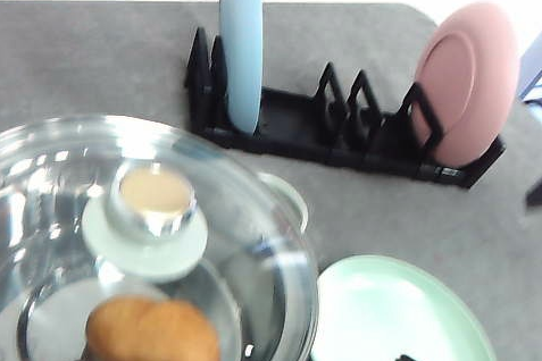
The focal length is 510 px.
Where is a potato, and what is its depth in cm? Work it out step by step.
Pixel: (159, 345)
Edge pixels: (88, 340), (218, 350)
Size in the image = √((218 - 88)² + (350 - 340)²) = 130 px
Real size ≈ 8.6 cm
Depth = focal length · real size / size in the image = 510 · 8.6 / 130 = 33.7 cm
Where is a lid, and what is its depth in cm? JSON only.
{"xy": [66, 215], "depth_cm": 37.7}
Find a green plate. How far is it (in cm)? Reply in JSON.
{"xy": [384, 310], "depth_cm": 55.2}
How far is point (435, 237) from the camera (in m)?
0.654
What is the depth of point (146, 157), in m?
0.390
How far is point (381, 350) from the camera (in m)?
0.516
